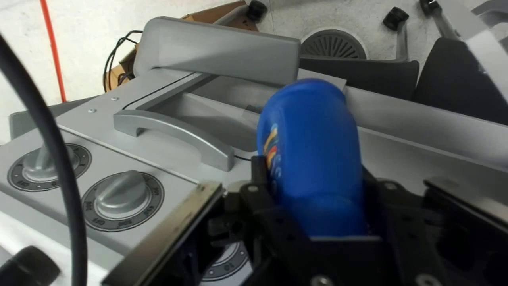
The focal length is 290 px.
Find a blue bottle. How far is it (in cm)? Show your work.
Position in the image: (307, 132)
Edge pixels: (267, 164), (359, 154)
Apparent size = sqrt((359 - 267)^2 + (164 - 154)^2) = 93 px
Real size: about 4.6 cm
Distance from the camera = focal length * real size / apparent size = 290 * 4.6 / 93 = 14.3 cm
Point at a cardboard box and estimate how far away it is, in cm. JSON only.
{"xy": [207, 16], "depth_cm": 75.6}
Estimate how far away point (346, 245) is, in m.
0.093
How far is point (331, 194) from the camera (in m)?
0.127
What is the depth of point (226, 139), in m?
0.398
